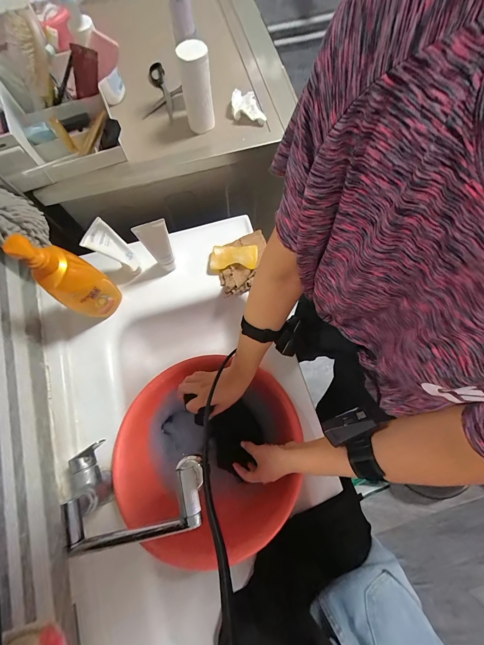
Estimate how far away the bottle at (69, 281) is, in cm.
47.5
